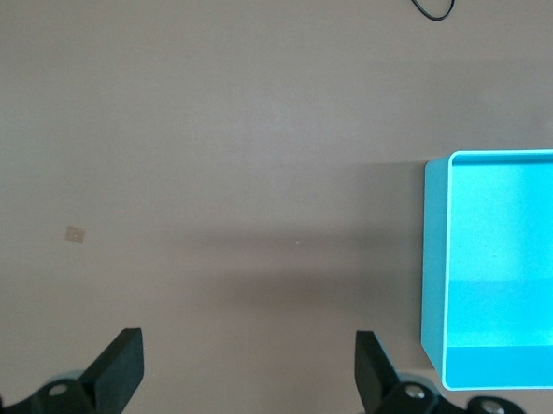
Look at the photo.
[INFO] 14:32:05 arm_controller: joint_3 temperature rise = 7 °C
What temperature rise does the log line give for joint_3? 7 °C
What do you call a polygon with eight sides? An octagon
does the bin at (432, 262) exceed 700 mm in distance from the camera No.
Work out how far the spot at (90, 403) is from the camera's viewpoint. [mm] ~108 mm.
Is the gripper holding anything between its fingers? No, there is nothing between the gripper's fingers.
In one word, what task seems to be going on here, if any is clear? Unclear
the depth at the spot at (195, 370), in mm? ~589 mm.
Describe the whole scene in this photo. A plain beige-grey surface fills most of the view, with an open, light blue container at the right edge casting a shadow to its left. Two black gripper fingers reach in from the bottom, a small tan square lies on the left, and a bit of dark cable shows at the top.
